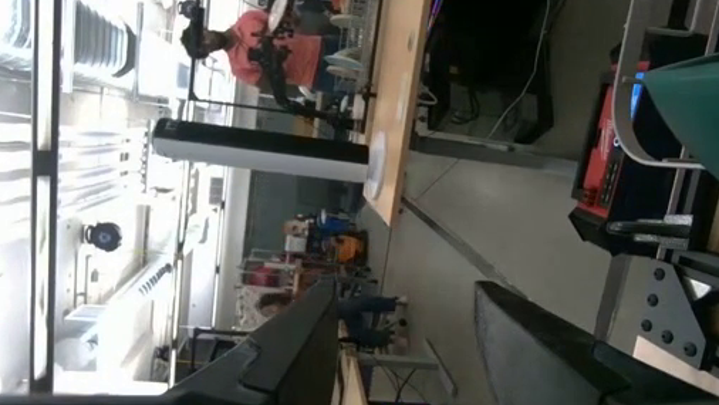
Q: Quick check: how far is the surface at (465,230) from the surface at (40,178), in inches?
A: Around 93.5 inches.
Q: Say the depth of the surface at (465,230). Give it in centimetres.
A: Looks like 299.5 centimetres.
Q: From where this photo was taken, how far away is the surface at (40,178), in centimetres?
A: 221.6 centimetres from the camera.
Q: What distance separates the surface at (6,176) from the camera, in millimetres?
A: It's 2485 millimetres away.
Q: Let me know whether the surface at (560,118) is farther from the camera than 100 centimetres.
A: Yes
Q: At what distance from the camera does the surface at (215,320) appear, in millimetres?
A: 5295 millimetres.
